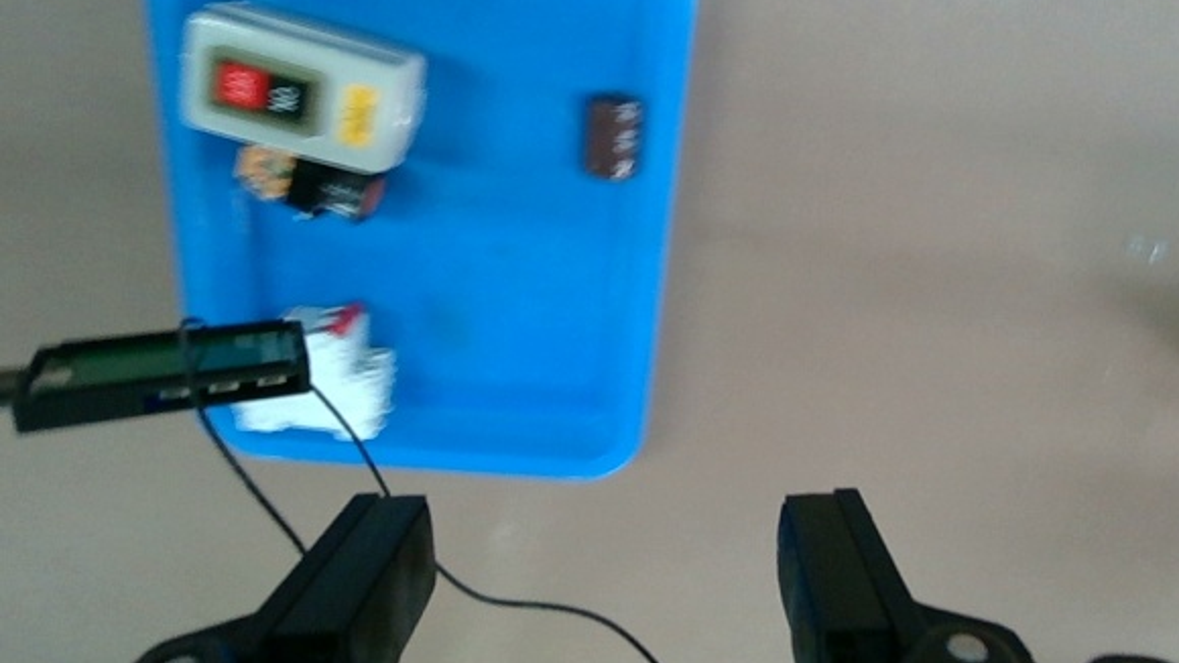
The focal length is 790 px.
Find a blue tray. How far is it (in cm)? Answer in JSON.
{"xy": [509, 269], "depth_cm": 46.7}
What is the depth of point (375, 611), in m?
0.124
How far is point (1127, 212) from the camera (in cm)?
46.8
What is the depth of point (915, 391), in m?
0.512
